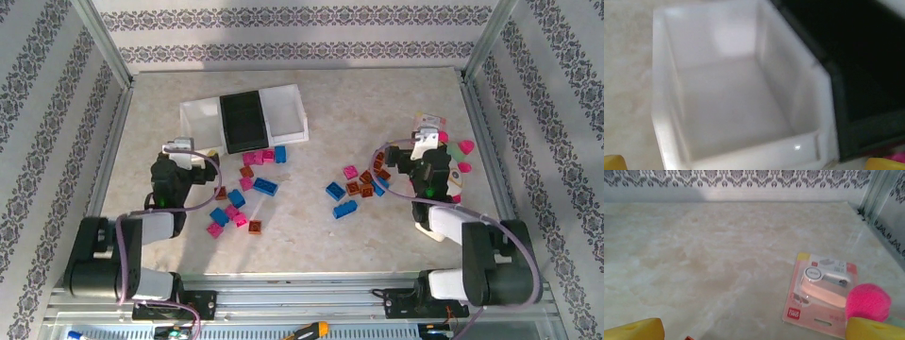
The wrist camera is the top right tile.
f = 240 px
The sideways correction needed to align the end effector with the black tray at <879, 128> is 105mm right.
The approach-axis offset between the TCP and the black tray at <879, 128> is 80mm.
